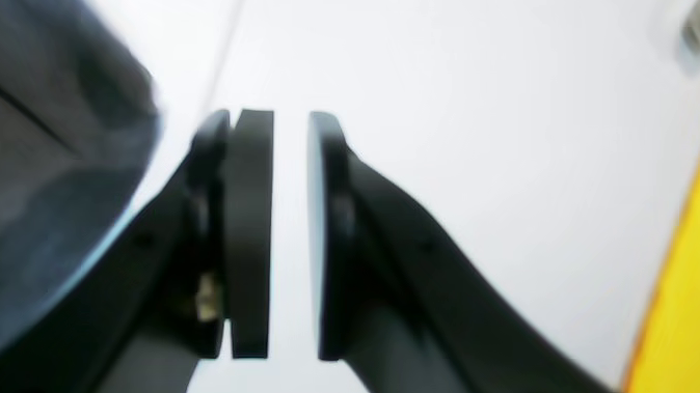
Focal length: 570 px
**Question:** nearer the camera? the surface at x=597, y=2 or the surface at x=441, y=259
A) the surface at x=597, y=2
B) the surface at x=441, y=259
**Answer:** B) the surface at x=441, y=259

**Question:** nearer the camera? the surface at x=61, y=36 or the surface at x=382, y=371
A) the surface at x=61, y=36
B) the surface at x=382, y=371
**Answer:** B) the surface at x=382, y=371

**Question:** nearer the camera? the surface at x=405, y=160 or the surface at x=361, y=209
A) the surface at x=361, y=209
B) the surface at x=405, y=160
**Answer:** A) the surface at x=361, y=209

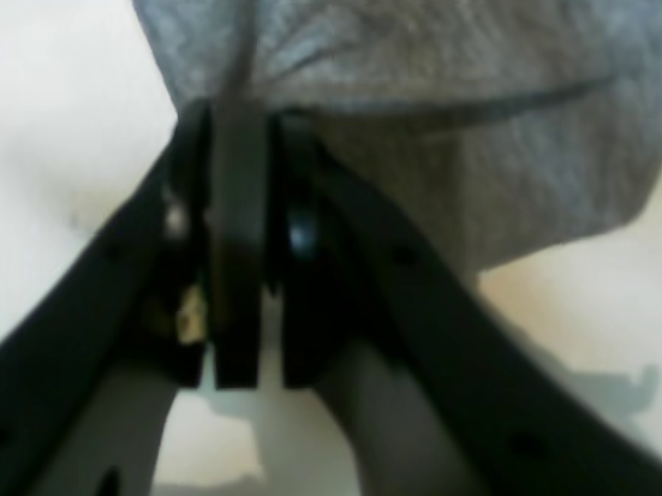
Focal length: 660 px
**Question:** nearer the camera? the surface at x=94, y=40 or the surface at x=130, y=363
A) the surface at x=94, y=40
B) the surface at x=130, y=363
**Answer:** B) the surface at x=130, y=363

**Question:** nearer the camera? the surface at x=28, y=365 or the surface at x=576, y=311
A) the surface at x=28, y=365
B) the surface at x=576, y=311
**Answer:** A) the surface at x=28, y=365

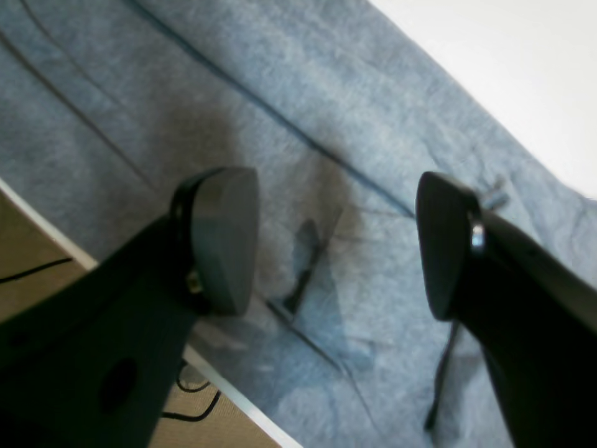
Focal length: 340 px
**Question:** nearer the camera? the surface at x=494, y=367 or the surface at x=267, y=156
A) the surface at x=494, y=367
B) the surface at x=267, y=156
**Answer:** A) the surface at x=494, y=367

